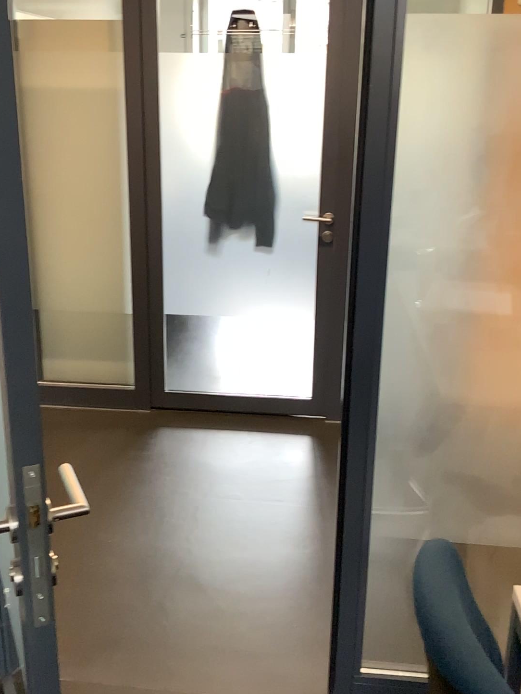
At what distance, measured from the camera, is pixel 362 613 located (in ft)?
7.64

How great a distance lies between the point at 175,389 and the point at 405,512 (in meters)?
2.09

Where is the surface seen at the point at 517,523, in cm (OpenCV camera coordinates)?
(63, 43, 194)

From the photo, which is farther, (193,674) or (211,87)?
(211,87)

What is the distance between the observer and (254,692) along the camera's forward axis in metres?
2.15

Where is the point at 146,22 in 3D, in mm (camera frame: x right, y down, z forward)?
(-510, -1453, 3355)

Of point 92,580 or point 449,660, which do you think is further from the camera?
point 92,580

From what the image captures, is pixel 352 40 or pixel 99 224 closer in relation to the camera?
pixel 352 40

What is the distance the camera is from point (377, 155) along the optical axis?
1.63 m

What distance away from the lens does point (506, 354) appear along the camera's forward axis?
5.91 feet

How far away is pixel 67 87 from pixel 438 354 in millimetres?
2519

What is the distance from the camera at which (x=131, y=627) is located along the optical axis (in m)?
2.36

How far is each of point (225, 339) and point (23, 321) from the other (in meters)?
2.87

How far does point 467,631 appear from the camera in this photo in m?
0.94

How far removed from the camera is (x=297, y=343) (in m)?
3.80

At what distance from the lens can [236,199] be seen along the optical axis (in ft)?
11.9

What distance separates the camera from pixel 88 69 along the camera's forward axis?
3.50m

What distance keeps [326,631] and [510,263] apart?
4.11 feet

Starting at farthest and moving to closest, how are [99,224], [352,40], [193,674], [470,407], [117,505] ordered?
[99,224] > [352,40] > [117,505] > [193,674] > [470,407]

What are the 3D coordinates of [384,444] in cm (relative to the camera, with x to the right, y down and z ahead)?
(30, 24, 191)

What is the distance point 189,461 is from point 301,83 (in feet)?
5.80

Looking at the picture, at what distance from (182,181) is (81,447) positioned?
134cm

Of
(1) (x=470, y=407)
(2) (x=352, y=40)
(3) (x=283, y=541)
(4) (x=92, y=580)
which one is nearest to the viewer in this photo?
(1) (x=470, y=407)
